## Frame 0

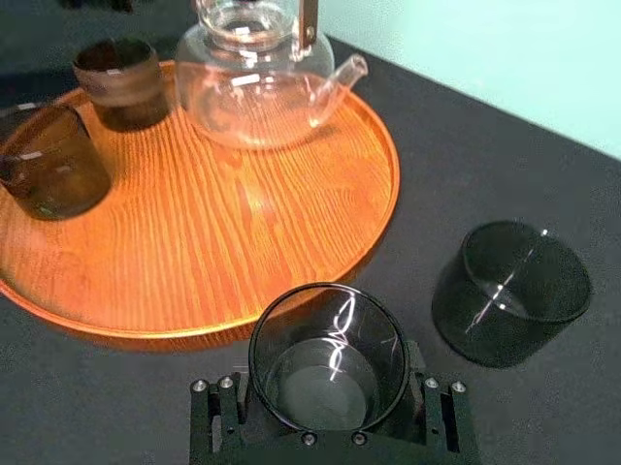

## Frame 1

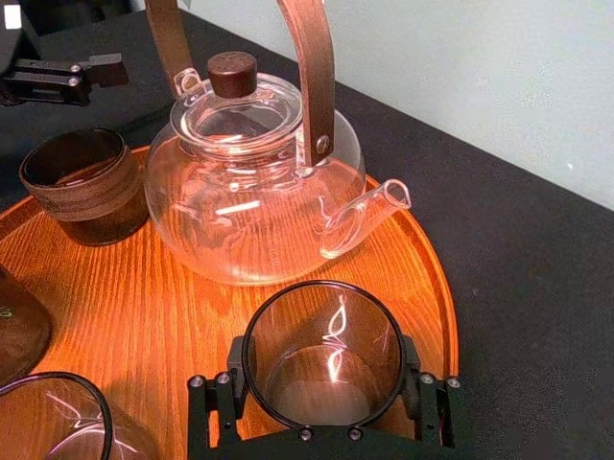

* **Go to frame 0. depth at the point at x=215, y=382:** 212 mm
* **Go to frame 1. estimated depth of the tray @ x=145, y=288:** 248 mm
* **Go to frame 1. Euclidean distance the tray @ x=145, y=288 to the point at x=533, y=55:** 317 mm
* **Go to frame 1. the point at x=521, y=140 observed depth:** 309 mm
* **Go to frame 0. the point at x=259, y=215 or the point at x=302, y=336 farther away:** the point at x=259, y=215
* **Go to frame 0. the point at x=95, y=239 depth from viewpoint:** 272 mm
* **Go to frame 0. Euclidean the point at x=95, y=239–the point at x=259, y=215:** 118 mm
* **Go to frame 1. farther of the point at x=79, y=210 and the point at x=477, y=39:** the point at x=477, y=39
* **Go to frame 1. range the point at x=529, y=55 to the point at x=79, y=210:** 333 mm
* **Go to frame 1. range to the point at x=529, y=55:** 271 mm
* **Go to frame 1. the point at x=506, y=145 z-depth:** 322 mm
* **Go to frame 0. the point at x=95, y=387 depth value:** 209 mm
